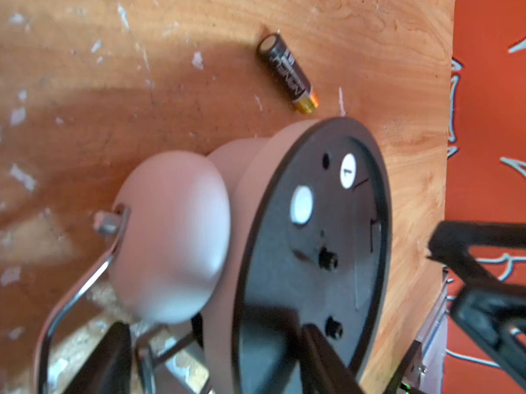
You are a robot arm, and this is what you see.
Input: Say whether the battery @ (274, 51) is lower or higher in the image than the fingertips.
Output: higher
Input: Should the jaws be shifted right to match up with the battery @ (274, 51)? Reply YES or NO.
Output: YES
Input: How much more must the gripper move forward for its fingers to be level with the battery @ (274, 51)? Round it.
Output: 10 centimeters
